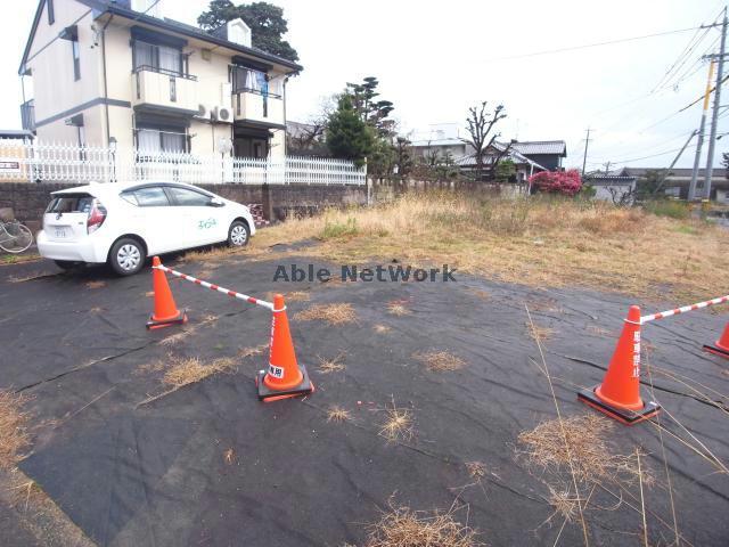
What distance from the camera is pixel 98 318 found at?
4.24 m

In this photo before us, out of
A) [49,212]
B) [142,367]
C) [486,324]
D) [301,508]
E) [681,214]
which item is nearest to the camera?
[301,508]

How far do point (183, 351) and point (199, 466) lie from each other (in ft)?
5.02

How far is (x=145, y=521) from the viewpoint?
1.76 m

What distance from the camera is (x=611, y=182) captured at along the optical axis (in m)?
45.4

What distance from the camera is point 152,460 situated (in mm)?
2115

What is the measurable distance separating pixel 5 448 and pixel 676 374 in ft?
14.5

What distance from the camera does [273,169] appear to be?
12.5m

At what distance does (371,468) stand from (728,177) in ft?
204

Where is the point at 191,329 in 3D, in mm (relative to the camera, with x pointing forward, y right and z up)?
(3875, -1649, -539)

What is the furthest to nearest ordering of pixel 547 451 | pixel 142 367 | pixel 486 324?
pixel 486 324, pixel 142 367, pixel 547 451

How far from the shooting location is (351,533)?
168 cm

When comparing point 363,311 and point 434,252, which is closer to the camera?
point 363,311

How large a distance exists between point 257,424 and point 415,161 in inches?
835

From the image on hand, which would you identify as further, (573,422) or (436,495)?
(573,422)

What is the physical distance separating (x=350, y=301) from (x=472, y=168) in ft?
90.9

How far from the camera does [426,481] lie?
1.96 meters

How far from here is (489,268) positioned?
6.46 m

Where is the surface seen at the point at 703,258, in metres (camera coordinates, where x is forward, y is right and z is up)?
(7.89, 6.60, 0.30)

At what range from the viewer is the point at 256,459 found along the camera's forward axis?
211cm

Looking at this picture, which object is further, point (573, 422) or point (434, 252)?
point (434, 252)

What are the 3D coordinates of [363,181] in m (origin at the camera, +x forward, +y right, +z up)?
(14.91, -0.02, 3.37)

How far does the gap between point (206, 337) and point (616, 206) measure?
56.5 ft
